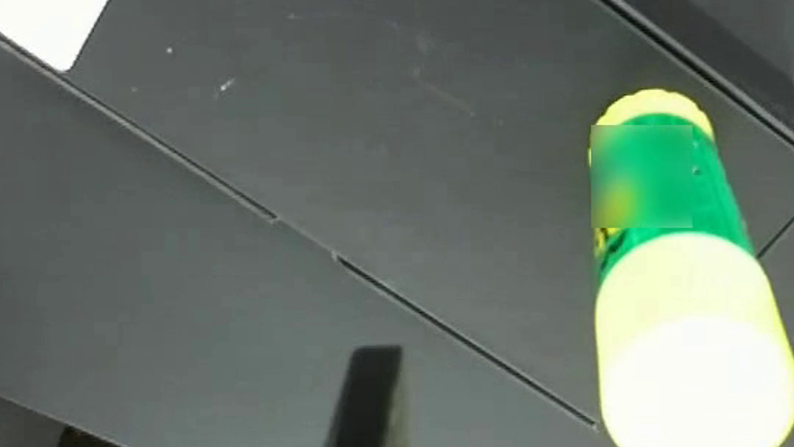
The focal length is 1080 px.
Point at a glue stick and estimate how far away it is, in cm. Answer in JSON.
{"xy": [700, 378], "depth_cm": 15.7}
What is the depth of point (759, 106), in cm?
26.0
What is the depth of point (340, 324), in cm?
38.6
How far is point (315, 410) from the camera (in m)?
0.404
